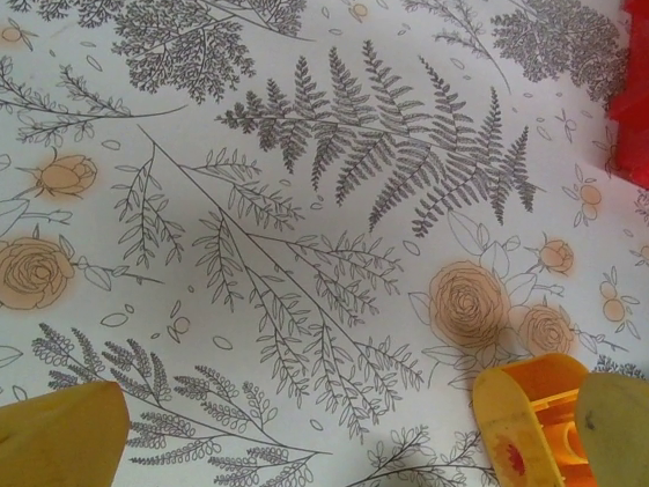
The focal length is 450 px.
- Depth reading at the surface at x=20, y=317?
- about 162mm
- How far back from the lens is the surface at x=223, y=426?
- about 166mm
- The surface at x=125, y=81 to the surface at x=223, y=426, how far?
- about 147mm
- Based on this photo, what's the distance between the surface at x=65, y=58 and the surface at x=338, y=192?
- about 128mm
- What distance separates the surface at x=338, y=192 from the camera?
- about 202mm
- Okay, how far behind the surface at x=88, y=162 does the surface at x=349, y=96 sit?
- about 36mm
